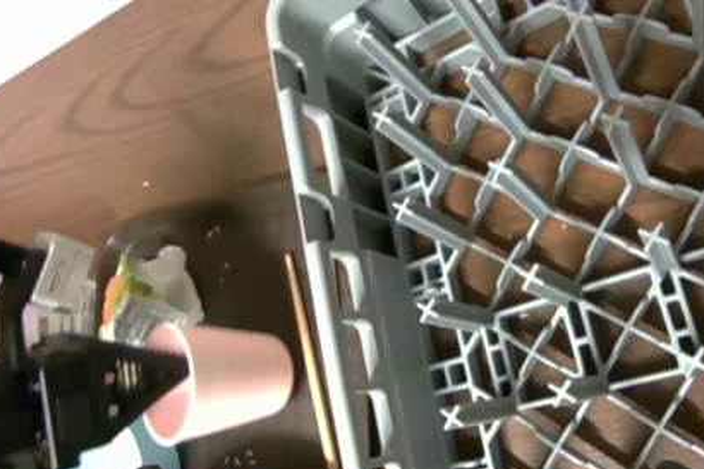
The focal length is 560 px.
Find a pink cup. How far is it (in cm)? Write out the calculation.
Location: (232, 392)
Edges: (217, 431), (222, 328)
Apparent span = √((222 − 217)² + (431 − 328)²) = 103 px
Actual span ≈ 6.8 cm
Depth = focal length × actual span / apparent span = 560 × 6.8 / 103 = 37.0 cm
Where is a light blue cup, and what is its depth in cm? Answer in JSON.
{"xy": [133, 449], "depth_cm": 43.2}
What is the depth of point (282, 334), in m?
0.423
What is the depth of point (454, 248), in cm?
33.9
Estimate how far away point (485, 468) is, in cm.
32.6
